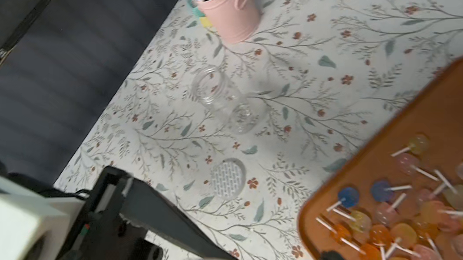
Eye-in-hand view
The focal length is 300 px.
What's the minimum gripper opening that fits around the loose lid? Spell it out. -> six centimetres
